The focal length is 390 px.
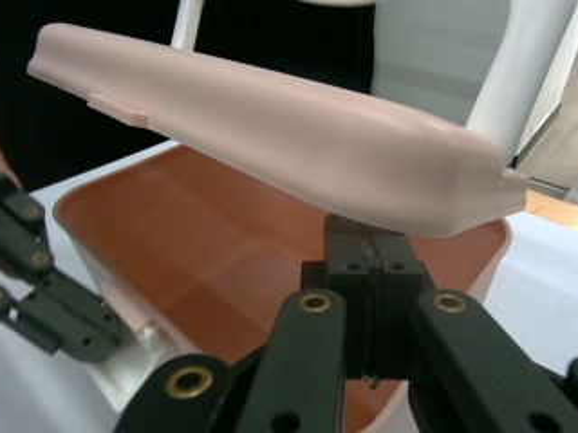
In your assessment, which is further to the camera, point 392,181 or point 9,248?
point 9,248

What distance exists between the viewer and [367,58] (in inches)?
70.06

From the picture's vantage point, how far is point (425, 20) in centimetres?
155.9

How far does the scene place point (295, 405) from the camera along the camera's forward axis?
49 millimetres

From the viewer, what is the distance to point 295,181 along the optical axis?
85 millimetres

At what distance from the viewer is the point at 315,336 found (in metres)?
0.06

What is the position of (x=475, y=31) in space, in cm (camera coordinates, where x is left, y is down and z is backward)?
(-72.0, -71.4, -144.6)

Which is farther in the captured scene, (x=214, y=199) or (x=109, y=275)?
(x=214, y=199)

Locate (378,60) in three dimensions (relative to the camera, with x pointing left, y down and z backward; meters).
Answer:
(-0.418, -0.727, -1.792)

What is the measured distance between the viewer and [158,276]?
0.31 m

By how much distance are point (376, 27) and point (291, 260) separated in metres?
1.66

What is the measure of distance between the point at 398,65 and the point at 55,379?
1.78 meters

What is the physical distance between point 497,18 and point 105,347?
167.0cm

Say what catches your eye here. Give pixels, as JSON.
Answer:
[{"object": "lid", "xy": [286, 136]}]

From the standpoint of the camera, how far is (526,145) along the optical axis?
64.46 inches

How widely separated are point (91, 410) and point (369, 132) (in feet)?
0.93

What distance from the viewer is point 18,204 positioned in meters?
0.18

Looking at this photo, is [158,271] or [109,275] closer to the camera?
[109,275]
